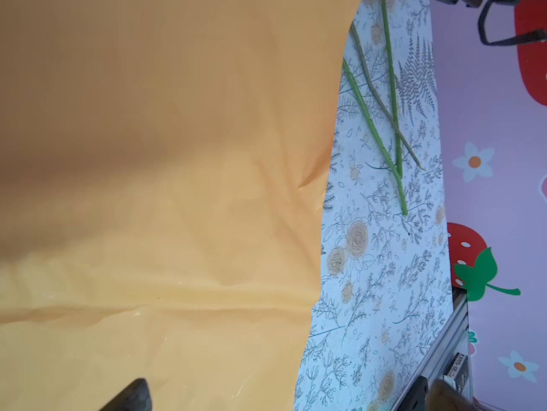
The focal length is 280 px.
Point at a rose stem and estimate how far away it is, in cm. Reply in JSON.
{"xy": [351, 79], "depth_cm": 28.5}
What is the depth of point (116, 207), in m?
0.157
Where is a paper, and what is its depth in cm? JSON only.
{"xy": [118, 104], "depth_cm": 15.4}
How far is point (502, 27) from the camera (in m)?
0.380
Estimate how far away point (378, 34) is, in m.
0.313
